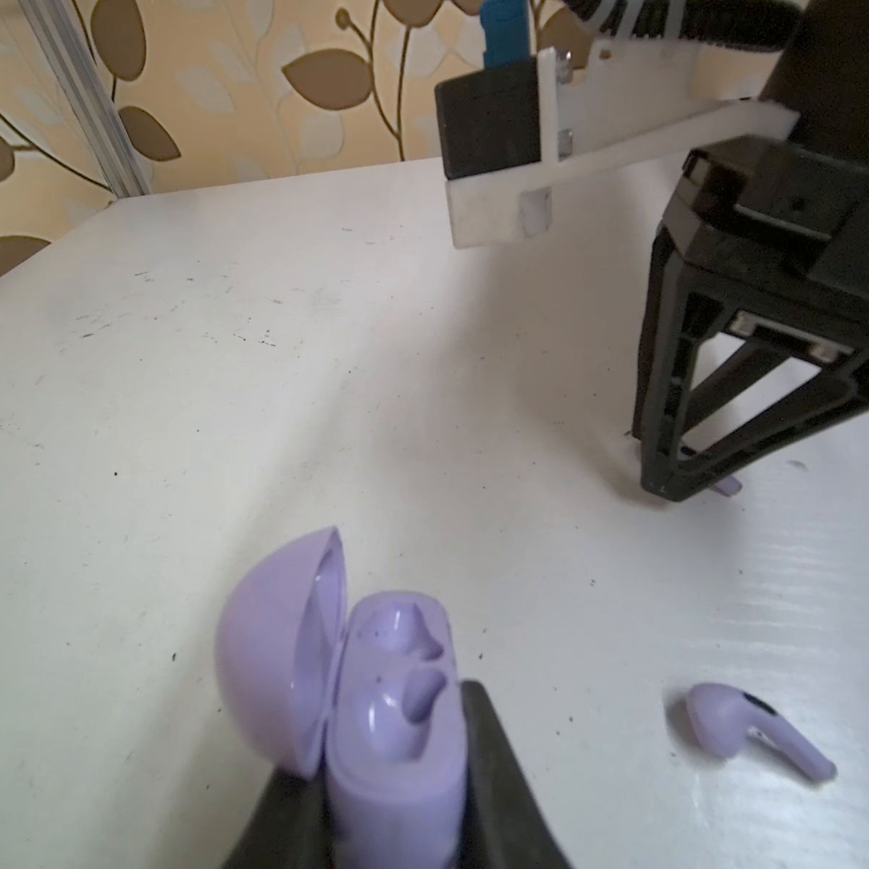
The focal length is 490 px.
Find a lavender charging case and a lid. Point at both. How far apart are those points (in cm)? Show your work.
Lavender charging case: pixel (334, 689), depth ≈ 7.8 cm
Lid: pixel (280, 626), depth ≈ 7.2 cm
Offset in the image plane ≈ 1.4 cm
Depth offset = 7.8 - 7.2 = 0.6 cm
Distance = √(offset in the image plane² + depth offset²) = √(1.4² + 0.6²) = 1.5 cm
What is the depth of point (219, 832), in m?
0.138
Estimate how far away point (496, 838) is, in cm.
6.1
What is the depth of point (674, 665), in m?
0.147
